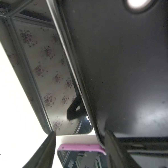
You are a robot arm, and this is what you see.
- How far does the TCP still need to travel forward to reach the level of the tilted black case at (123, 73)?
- 1.2cm
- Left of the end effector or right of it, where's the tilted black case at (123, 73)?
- Right
